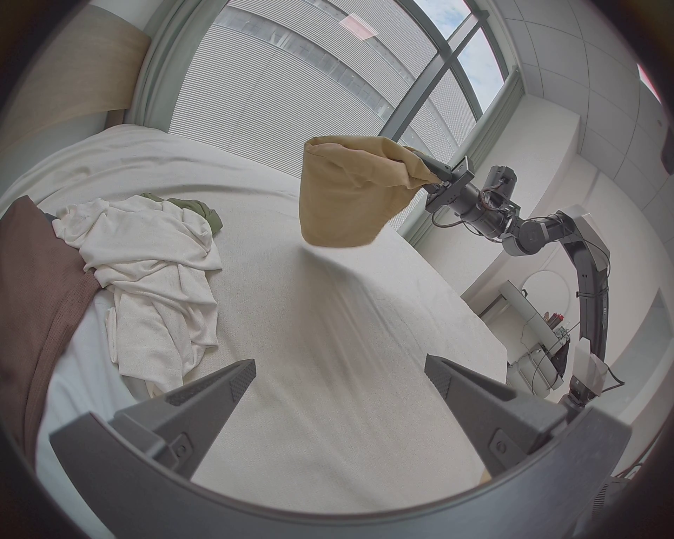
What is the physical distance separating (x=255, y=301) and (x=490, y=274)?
2.400m

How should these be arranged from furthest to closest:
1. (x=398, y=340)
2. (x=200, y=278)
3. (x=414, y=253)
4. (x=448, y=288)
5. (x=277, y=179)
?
(x=414, y=253) > (x=448, y=288) > (x=277, y=179) > (x=398, y=340) > (x=200, y=278)

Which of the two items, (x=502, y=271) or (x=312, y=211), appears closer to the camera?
(x=312, y=211)

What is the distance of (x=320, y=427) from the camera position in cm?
15.9

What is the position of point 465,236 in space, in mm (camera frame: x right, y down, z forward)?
(1368, -352, 1656)

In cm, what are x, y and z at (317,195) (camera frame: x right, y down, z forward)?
(-2.9, -11.6, 26.9)

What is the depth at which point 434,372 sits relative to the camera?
8.3 centimetres

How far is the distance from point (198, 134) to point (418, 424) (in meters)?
1.434

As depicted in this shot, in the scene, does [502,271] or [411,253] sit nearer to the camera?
[411,253]

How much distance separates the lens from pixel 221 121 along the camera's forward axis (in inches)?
28.71

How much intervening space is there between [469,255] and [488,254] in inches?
7.84

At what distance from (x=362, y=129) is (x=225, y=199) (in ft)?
4.076

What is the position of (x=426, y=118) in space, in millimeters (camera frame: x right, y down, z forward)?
(737, -1230, 1110)

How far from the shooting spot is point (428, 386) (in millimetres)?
288

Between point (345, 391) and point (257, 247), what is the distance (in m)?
0.289

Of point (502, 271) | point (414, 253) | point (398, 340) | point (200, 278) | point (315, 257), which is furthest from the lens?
point (502, 271)

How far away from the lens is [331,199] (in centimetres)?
27.2

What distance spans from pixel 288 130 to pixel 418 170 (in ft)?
3.619

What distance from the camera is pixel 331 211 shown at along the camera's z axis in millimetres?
293

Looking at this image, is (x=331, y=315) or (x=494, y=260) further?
(x=494, y=260)

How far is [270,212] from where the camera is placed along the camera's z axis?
471mm

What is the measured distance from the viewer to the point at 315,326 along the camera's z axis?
0.274 m

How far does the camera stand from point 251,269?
11.26 inches
